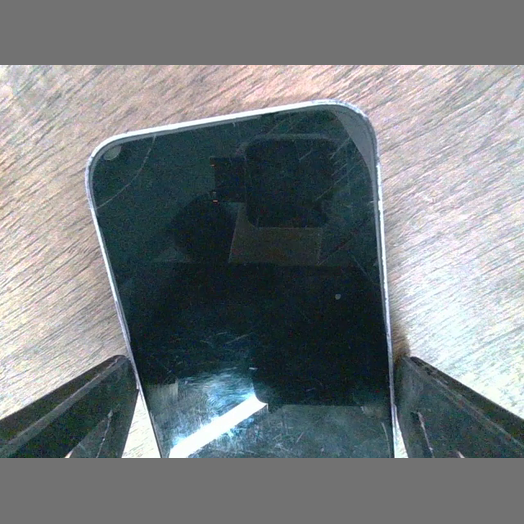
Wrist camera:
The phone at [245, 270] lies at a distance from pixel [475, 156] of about 6.5cm.
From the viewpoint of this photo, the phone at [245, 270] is 8.3cm away.
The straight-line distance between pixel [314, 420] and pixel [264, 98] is 8.8cm.
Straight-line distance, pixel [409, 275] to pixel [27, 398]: 12.6cm.
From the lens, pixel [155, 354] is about 9.0cm away.
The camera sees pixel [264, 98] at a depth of 7.8cm.
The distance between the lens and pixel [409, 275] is 8.8cm.
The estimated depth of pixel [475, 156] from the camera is 8.0cm.
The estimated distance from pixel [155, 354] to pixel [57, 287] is 3.6cm.
